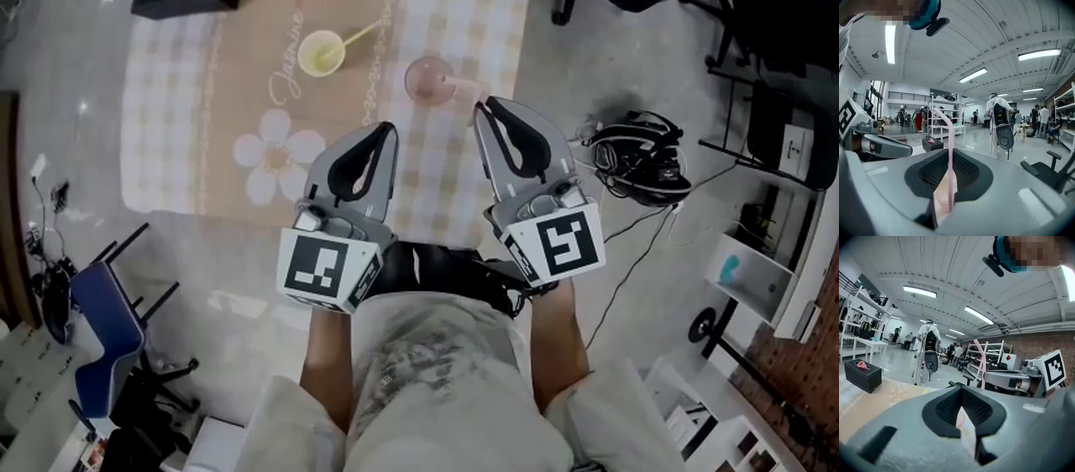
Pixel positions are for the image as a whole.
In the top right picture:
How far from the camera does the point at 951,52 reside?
1.560 metres

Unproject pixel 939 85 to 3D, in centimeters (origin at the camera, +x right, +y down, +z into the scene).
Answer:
(-93.5, -179.2, 353.1)

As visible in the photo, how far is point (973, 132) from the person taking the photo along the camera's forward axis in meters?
4.566

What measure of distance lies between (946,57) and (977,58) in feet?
3.218

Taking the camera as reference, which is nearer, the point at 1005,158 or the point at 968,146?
the point at 1005,158

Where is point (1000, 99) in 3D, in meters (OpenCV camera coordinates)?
(0.947, -0.395, 1.363)

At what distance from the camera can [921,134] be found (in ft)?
10.311

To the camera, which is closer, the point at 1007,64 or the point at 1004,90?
the point at 1007,64

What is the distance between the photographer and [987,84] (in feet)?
11.786

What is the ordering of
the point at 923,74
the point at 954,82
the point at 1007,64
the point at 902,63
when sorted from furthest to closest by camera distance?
the point at 954,82 > the point at 923,74 > the point at 1007,64 > the point at 902,63

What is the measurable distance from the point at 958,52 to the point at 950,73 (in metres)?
1.129

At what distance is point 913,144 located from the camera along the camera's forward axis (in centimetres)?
242.1

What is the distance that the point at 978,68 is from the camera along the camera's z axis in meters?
2.276

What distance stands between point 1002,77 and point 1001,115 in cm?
275.0

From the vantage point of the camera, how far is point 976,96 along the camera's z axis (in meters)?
5.244

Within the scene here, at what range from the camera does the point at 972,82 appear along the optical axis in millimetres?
2812

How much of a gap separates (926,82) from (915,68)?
120.9 centimetres
